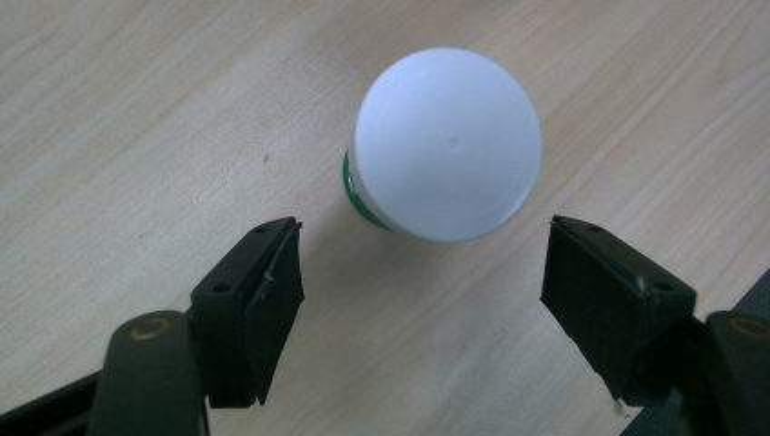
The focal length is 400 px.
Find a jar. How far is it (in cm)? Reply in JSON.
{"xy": [445, 146], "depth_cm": 8.1}
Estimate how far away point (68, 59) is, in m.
0.117
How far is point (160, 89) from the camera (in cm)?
12.2
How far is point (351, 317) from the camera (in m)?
0.133
